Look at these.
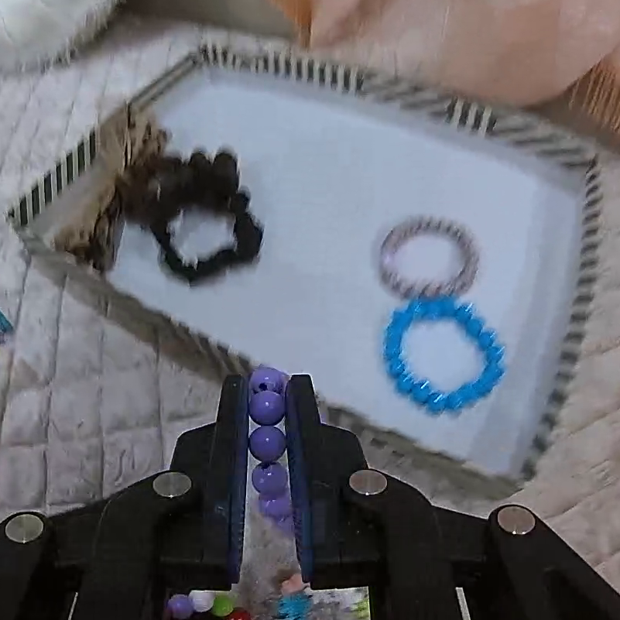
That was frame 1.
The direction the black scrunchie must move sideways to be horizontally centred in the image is right.
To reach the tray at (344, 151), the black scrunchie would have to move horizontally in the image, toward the right.
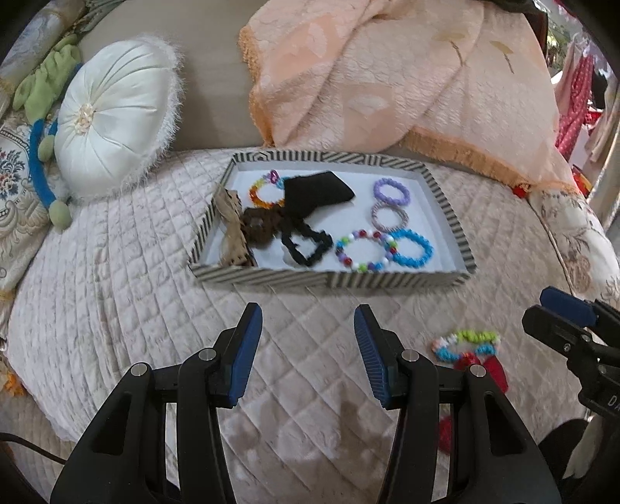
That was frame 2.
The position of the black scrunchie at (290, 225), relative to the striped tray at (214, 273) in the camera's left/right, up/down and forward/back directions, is 7.6 cm to the right, 5.5 cm up and 4.3 cm forward.
